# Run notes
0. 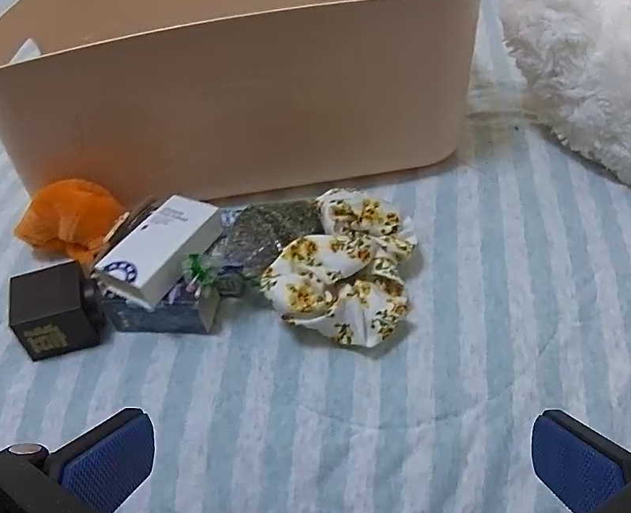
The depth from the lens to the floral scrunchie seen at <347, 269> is 26.0 centimetres.
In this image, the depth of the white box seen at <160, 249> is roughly 26.4 centimetres.
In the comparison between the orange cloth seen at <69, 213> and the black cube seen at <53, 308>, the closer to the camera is the black cube.
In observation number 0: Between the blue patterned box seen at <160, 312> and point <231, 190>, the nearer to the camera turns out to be the blue patterned box seen at <160, 312>.
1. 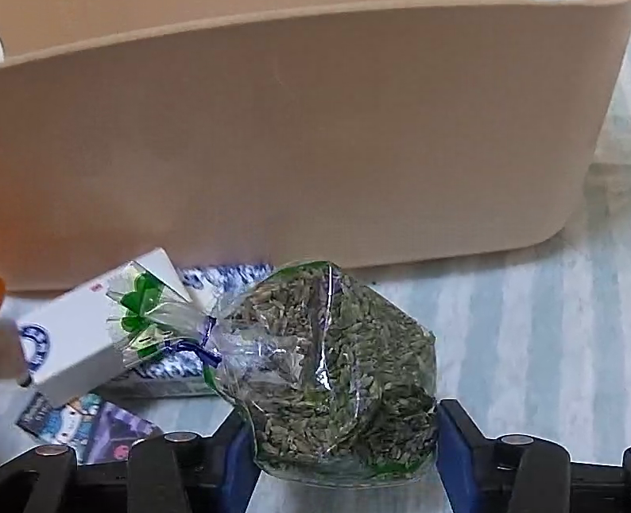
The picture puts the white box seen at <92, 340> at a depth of 17.9 centimetres.
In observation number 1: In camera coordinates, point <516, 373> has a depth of 20.0 centimetres.
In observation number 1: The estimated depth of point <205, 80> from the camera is 16.0 centimetres.
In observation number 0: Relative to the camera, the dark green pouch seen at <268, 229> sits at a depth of 28.5 centimetres.
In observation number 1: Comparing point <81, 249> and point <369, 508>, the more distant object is point <81, 249>.
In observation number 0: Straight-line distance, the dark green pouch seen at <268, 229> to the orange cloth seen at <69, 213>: 11.2 centimetres.
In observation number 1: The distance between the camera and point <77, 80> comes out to 15.7 centimetres.
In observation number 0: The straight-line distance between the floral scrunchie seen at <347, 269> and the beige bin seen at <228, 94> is 10.9 centimetres.
